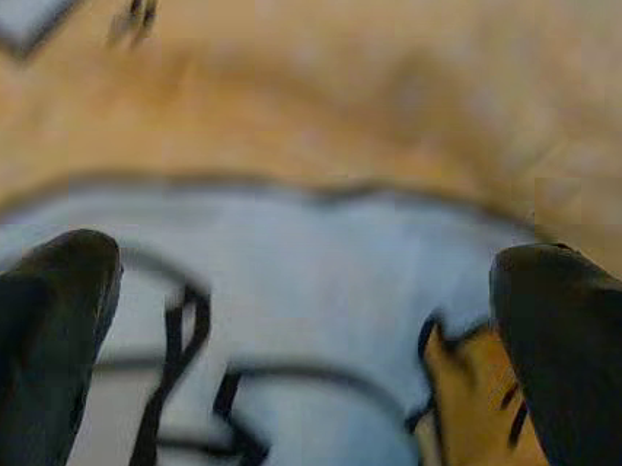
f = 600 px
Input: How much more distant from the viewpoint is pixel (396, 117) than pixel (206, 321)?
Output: 31 mm.
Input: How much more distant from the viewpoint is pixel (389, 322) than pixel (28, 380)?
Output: 147 mm.
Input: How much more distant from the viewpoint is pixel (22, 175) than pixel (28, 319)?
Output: 150 mm.
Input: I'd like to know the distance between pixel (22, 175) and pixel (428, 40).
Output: 161 mm.
